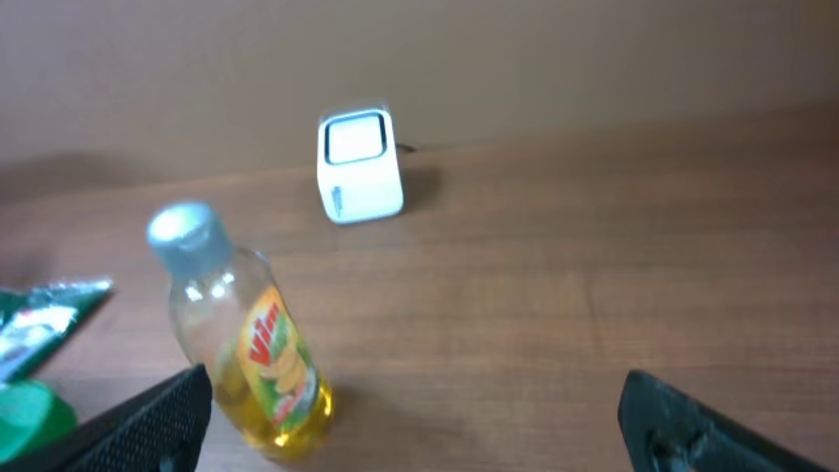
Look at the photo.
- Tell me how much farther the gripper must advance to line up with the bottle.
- 9.8 cm
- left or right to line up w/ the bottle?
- left
